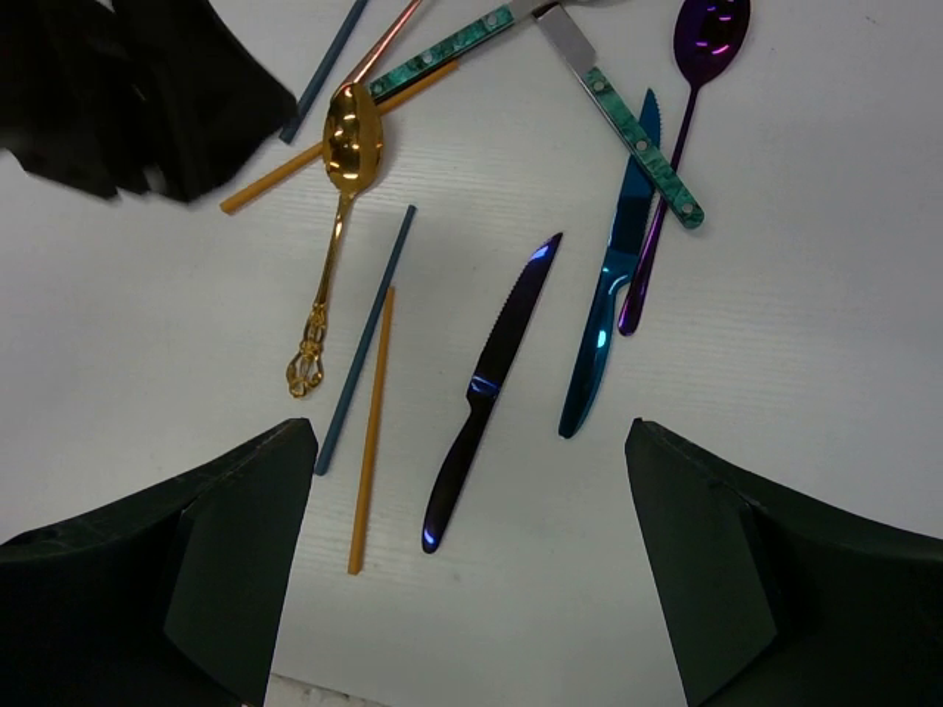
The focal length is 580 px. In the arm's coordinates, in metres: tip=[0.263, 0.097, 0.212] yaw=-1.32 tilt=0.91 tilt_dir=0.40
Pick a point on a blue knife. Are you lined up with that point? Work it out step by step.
Blue knife: pixel (607, 310)
Spot straight below the gripper: (538, 397)
Error right in the picture ≈ 0.042 m
Error up in the picture ≈ 0.052 m
Picture right, in the arm's axes = (cos(yaw), sin(yaw)) = (cos(-1.32), sin(-1.32)) = (0.248, -0.969)
Picture up, in the arm's axes = (-sin(yaw), cos(yaw)) = (0.969, 0.248)
Move = error right × picture right + error up × picture up = 0.042 × (0.248, -0.969) + 0.052 × (0.969, 0.248) = (0.061, -0.028) m
Target = tip + move = (0.263, 0.097) + (0.061, -0.028) = (0.324, 0.069) m
Length of the move = √(0.061² + (-0.028)²) = 0.067 m
Lined up (within 0.02 m)? 0.067 ≥ 0.02, so no
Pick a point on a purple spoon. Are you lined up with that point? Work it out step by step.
Purple spoon: pixel (696, 83)
Spot straight below the gripper: (538, 397)
Error right in the picture ≈ 0.095 m
Error up in the picture ≈ 0.185 m
Picture right, in the arm's axes = (cos(yaw), sin(yaw)) = (cos(-1.32), sin(-1.32)) = (0.248, -0.969)
Picture up, in the arm's axes = (-sin(yaw), cos(yaw)) = (0.969, 0.248)
Move = error right × picture right + error up × picture up = 0.095 × (0.248, -0.969) + 0.185 × (0.969, 0.248) = (0.203, -0.046) m
Target = tip + move = (0.263, 0.097) + (0.203, -0.046) = (0.466, 0.051) m
Length of the move = √(0.203² + (-0.046)²) = 0.208 m
Lined up (within 0.02 m)? 0.208 ≥ 0.02, so no
